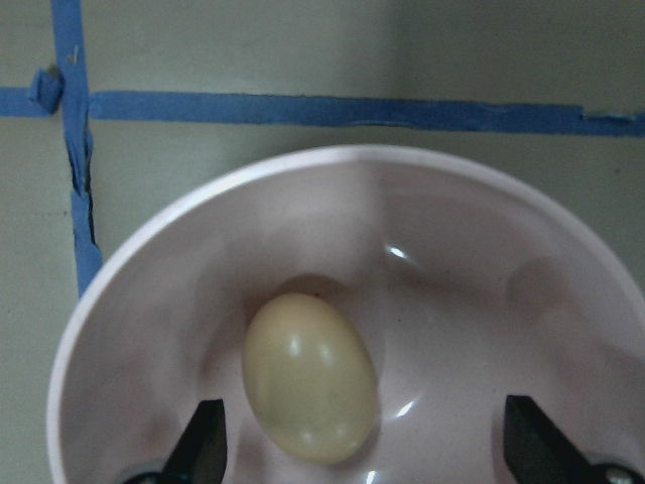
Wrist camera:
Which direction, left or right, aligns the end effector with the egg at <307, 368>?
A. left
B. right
A. left
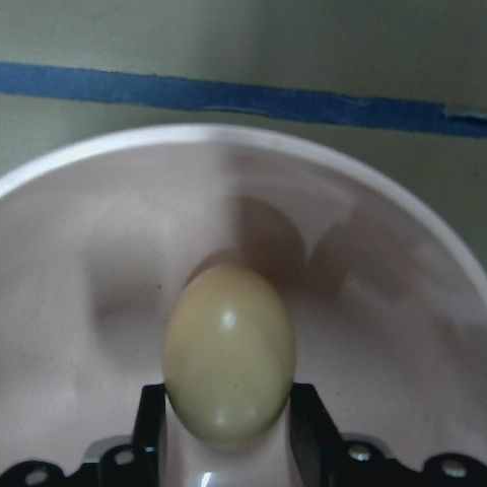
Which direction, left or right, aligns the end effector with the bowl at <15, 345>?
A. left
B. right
A. left
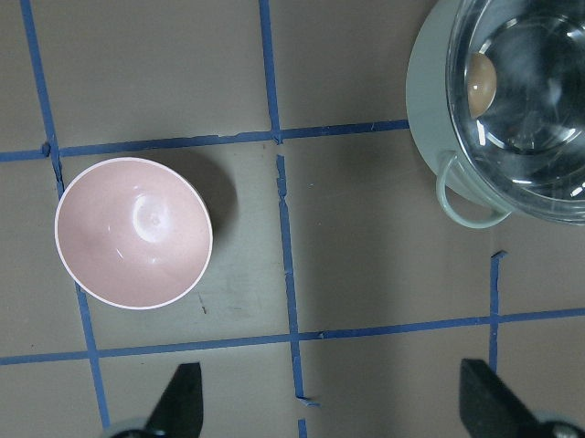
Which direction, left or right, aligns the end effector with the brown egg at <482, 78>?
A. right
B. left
A. right
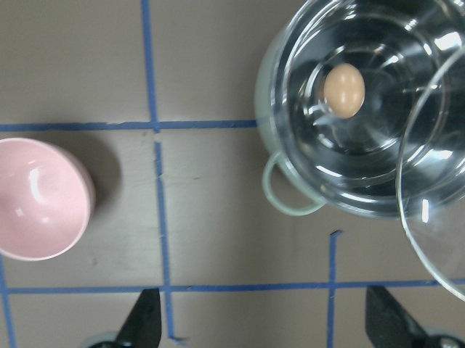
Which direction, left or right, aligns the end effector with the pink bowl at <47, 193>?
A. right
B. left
B. left
